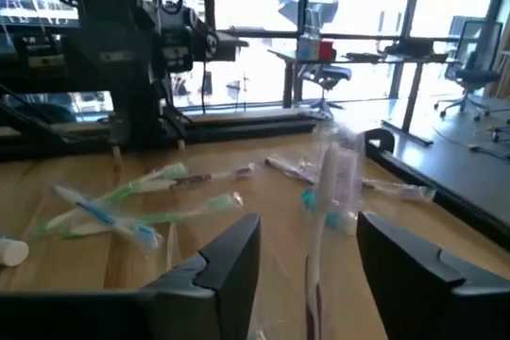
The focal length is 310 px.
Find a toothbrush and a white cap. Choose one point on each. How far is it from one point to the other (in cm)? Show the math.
Toothbrush: pixel (313, 313), depth ≈ 25.6 cm
White cap: pixel (7, 250), depth ≈ 27.9 cm
Gap in the image plane ≈ 28.5 cm
Depth gap = 27.9 - 25.6 = 2.3 cm
Total distance = √(gap in the image plane² + depth gap²) = √(28.5² + 2.3²) = 28.6 cm
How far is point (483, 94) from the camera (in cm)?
407.2
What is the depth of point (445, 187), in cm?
41.8
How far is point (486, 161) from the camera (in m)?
2.677
